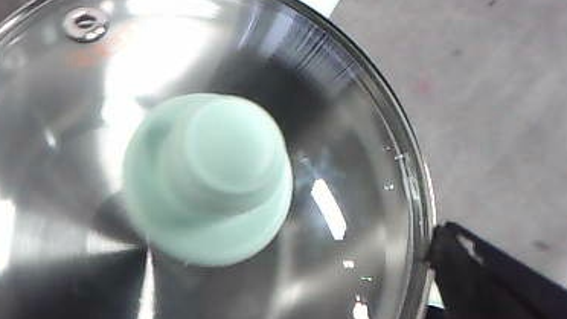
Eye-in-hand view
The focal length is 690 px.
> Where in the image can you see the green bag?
Not visible.
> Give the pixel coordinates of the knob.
208,177
